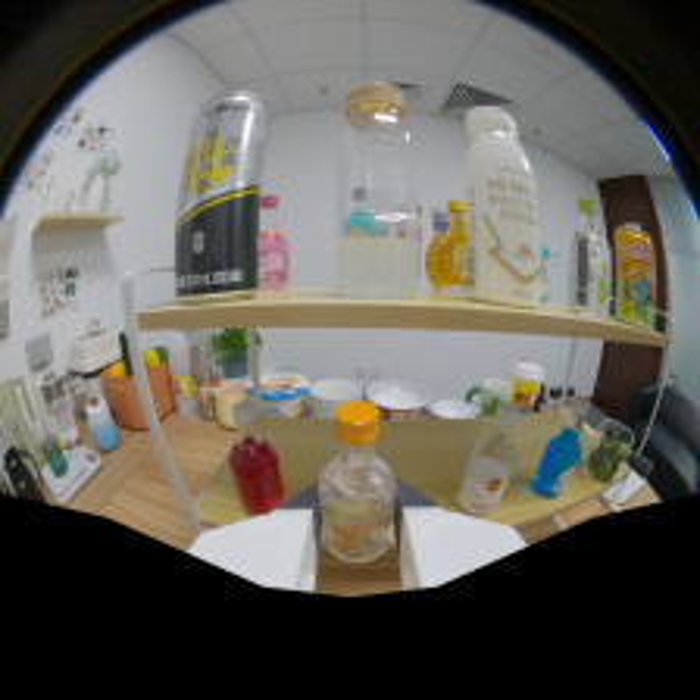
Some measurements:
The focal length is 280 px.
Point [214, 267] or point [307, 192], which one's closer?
point [214, 267]
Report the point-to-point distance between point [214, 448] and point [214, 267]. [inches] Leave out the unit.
20.1
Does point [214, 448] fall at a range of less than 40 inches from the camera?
Yep.
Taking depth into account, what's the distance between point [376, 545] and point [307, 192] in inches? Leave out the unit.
82.9
